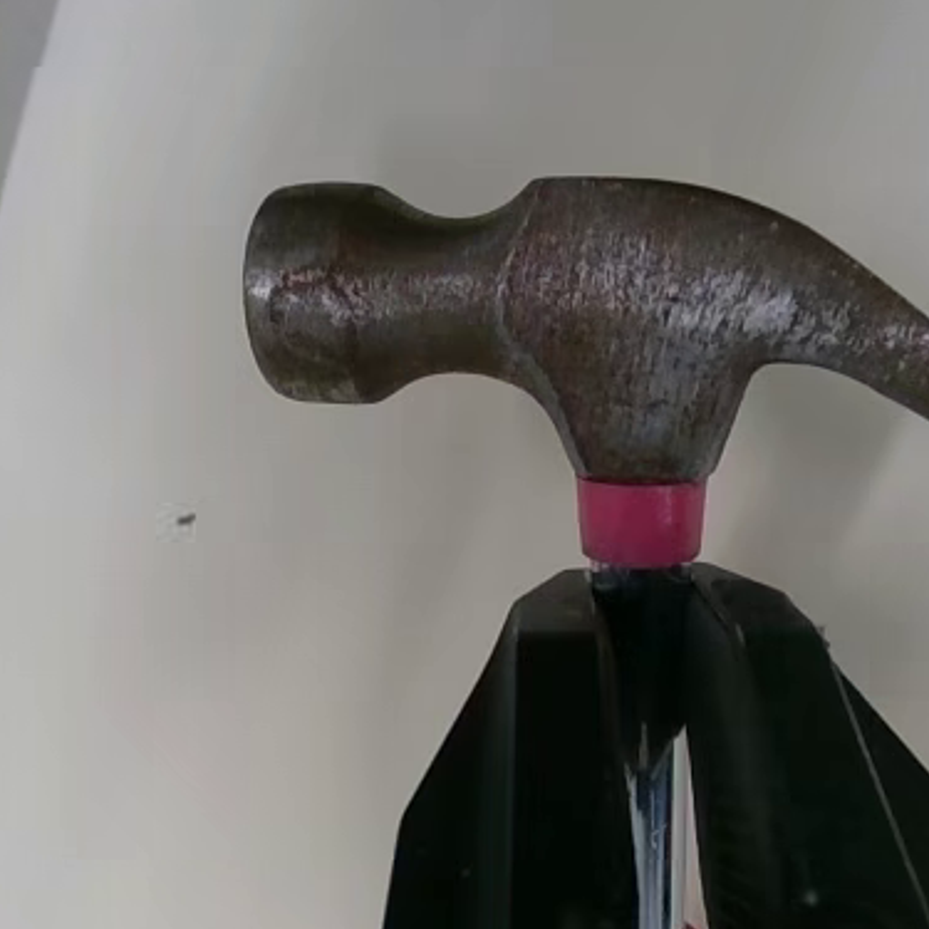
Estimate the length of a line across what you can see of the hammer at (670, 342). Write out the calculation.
Real size ≈ 3.4 cm
Opposite edges: (666, 182), (677, 563)
Apparent size = sqrt((677 - 666)^2 + (563 - 182)^2) = 381 px
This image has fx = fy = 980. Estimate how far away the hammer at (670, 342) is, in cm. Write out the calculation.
Depth = focal length * real size / apparent size = 980 * 3.4 / 381 = 8.7 cm
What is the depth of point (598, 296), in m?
0.084
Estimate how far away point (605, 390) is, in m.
0.087
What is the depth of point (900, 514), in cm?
12.5
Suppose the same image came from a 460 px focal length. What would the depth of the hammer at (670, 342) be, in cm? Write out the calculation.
Depth = focal length * real size / apparent size = 460 * 3.4 / 381 = 4.1 cm
